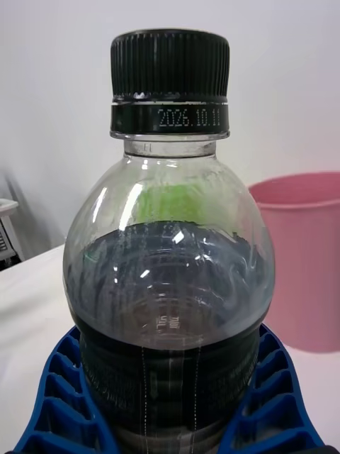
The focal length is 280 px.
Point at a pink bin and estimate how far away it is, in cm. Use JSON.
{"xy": [304, 223], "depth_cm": 32.1}
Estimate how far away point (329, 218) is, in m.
0.31
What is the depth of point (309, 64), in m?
0.40
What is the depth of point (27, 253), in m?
2.15
